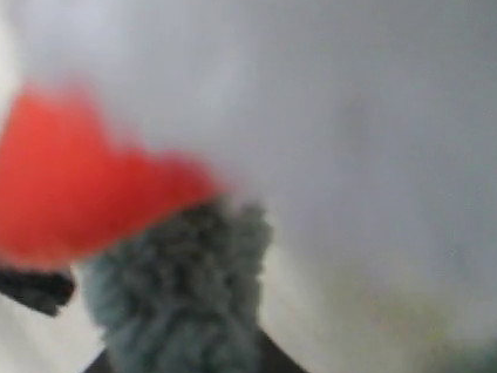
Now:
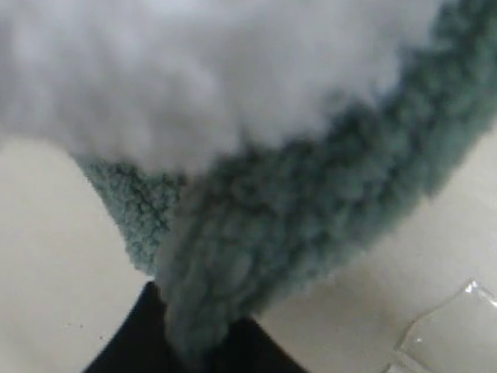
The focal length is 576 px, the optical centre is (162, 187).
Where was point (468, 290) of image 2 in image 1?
out of view
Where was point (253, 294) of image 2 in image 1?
moved
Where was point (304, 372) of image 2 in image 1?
on the gripper
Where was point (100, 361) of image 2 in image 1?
on the gripper
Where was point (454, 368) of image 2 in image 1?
out of view
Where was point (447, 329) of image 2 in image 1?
out of view
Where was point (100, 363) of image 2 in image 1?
on the gripper
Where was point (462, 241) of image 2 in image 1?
out of view
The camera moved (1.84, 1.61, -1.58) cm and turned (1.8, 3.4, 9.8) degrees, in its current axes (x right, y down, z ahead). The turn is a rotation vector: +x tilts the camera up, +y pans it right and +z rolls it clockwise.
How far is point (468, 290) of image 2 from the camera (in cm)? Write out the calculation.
In image 1: out of view, so can't triangulate
Depth ~ 15.9 cm
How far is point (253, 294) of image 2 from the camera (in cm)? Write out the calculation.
In image 1: it moved, so can't triangulate
Depth ~ 9.8 cm
